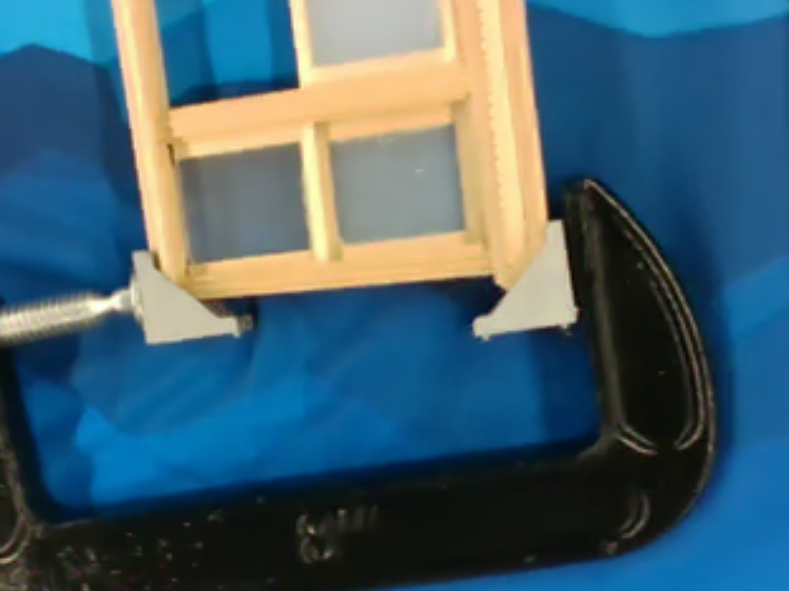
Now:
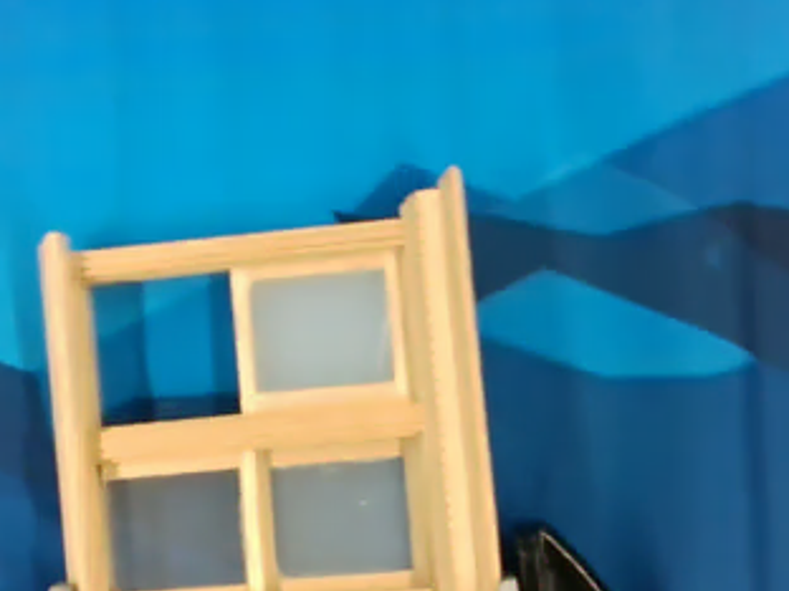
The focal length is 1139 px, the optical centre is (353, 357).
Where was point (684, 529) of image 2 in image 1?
[726, 181]
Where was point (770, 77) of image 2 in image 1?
out of view
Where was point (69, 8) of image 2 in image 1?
out of view
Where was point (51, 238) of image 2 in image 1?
out of view
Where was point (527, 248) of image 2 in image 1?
out of view
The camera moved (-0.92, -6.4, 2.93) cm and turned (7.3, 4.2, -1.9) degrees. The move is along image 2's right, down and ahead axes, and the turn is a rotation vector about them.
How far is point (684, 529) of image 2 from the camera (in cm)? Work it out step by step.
In image 1: (726, 181)
Lens distortion: small
Without the rotation = (726, 181) rotated by (-7.3, -4.2, 1.9) degrees = (635, 340)
Disparity in y = 340 - 529 = -189 px
Pixels from centre = 340 - 357 = -17 px
Depth = (focal length * move down - pixels from centre * move ahead) / disparity = (1139 * (-6.4) - (-17) * 2.93) / (-189) = (-7289.6 - (-49.81)) / (-189) = -7239.79 / (-189) = 38.3 cm
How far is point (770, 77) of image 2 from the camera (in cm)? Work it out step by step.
In image 1: out of view, so can't triangulate
Depth by eye ≈ 38.6 cm
